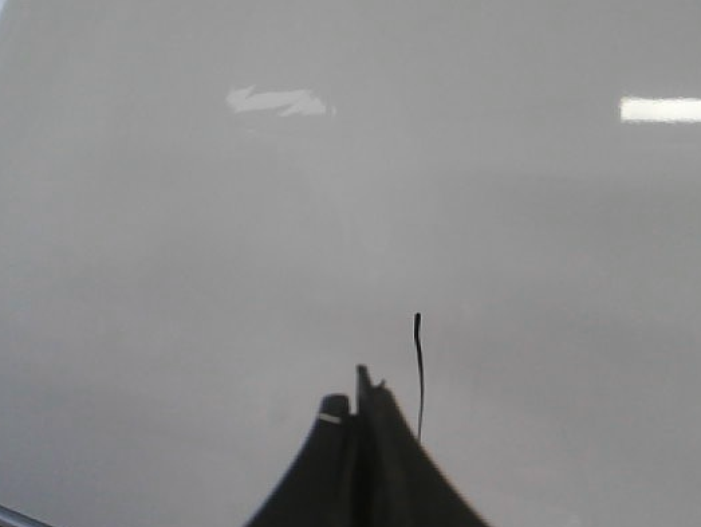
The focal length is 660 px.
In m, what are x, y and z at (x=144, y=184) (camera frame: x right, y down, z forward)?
(-0.136, -0.052, 0.434)

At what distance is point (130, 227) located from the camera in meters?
0.442

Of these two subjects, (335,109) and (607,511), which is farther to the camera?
(335,109)

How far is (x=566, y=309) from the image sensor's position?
0.327 meters

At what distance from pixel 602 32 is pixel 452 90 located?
0.075m

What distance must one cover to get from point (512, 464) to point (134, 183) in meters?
0.291

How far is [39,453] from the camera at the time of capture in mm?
505

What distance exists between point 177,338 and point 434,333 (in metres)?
0.178

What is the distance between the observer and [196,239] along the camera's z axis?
42.2 centimetres

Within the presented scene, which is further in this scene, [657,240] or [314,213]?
[314,213]

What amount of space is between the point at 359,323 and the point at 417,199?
3.12 inches

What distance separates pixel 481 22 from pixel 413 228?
0.110 metres

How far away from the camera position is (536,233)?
330mm

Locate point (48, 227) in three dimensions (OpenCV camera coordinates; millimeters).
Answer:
(-215, -26, 473)

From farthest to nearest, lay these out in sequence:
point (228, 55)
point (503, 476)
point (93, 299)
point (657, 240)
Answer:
point (93, 299) → point (228, 55) → point (503, 476) → point (657, 240)

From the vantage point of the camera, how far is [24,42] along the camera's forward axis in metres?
0.465

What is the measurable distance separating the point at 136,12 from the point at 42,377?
10.62 inches

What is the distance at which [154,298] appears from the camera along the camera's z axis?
440 millimetres

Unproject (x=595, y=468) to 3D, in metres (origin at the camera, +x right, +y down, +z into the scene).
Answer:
(0.120, 0.101, 0.327)

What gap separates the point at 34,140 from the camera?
470 millimetres

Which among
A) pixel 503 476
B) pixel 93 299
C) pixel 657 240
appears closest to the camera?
pixel 657 240

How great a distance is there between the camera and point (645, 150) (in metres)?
0.306

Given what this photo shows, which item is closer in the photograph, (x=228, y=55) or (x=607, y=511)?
(x=607, y=511)
